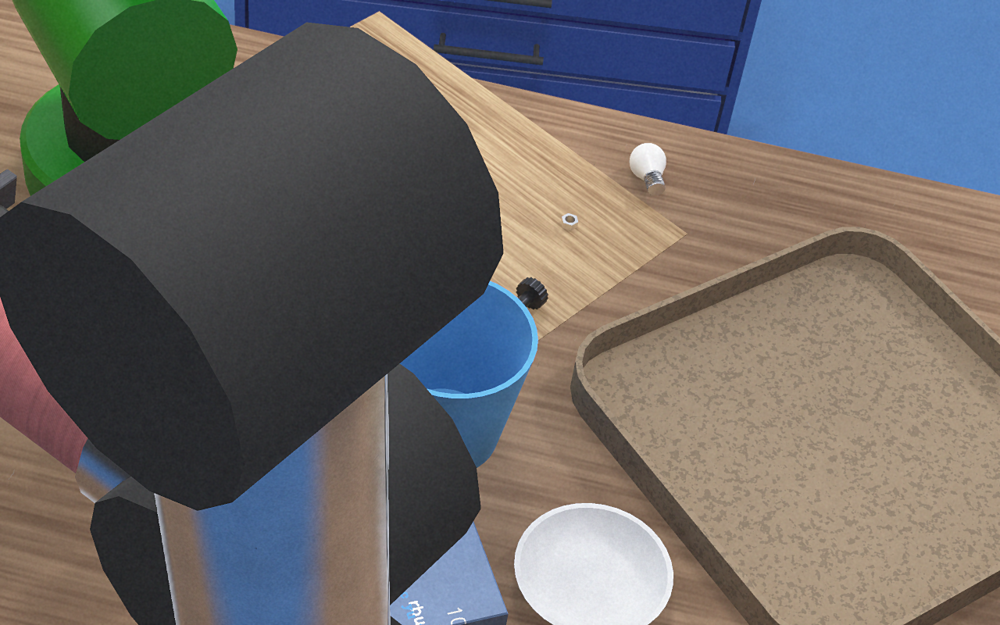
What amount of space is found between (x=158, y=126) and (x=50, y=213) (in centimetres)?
4.3

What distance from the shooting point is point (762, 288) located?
1.066 m

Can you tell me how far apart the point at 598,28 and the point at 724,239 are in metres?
1.229

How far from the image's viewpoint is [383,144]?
0.464 m

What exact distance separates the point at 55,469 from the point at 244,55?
0.363 m

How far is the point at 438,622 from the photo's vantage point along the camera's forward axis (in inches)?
33.64

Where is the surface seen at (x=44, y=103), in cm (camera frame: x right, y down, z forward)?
(-28.2, -13.0, 106.7)

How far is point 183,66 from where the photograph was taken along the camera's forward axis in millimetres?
972

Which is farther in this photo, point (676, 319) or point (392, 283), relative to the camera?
point (676, 319)

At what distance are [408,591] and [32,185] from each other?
0.367 metres

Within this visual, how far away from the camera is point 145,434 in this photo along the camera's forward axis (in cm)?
47.0

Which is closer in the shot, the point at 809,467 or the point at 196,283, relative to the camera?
the point at 196,283

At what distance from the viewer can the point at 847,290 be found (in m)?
1.072

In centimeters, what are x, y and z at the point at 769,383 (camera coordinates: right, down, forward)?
(15.9, 4.2, 101.4)

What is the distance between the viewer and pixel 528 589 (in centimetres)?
88.9

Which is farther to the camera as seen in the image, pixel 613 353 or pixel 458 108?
pixel 458 108

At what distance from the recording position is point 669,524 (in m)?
0.939
